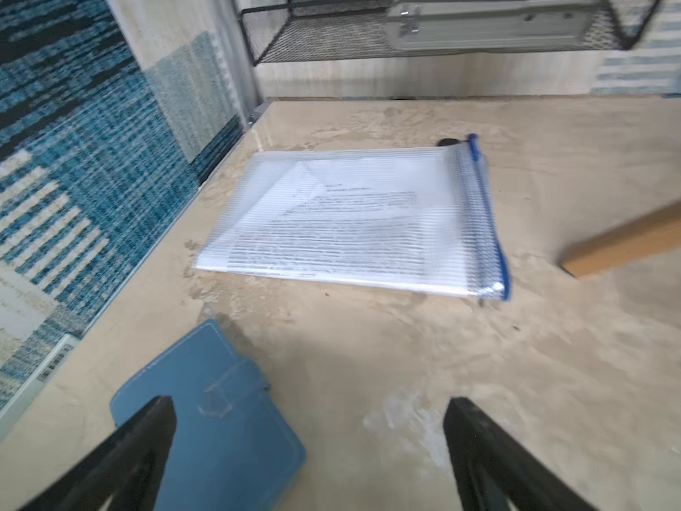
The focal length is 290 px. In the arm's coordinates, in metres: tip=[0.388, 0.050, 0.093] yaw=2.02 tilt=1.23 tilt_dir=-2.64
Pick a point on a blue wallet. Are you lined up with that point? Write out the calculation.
Blue wallet: at (210, 424)
Going straight down, the gripper lands at: (332, 454)
Gap right in the picture ≈ -0.062 m
Gap up in the picture ≈ 0.011 m
Picture right, in the arm's axes = (cos(yaw), sin(yaw)) = (cos(2.02), sin(2.02)) = (-0.434, 0.901)
Picture up, in the arm's axes = (-sin(yaw), cos(yaw)) = (-0.901, -0.434)
Move = gap right × picture right + gap up × picture up = -0.062 × (-0.434, 0.901) + 0.011 × (-0.901, -0.434) = (0.017, -0.061) m
Goal = tip + move = (0.388, 0.050) + (0.017, -0.061) = (0.405, -0.011) m
Distance to move = √(0.017² + (-0.061)²) = 0.063 m
Lined up (within 0.02 m)? 0.063 ≥ 0.02, so no
